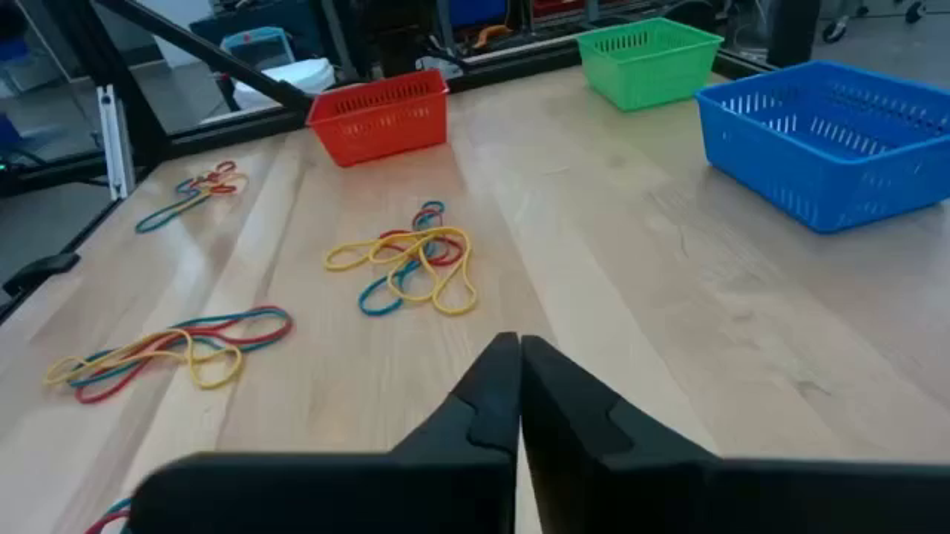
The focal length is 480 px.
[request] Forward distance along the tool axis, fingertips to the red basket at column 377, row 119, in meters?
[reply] 0.421 meters.
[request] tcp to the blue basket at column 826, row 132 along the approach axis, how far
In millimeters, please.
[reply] 299 millimeters.
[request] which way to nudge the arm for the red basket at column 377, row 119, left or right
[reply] Left.
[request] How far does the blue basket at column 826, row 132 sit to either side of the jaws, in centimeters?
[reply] Right 26.7 centimeters.
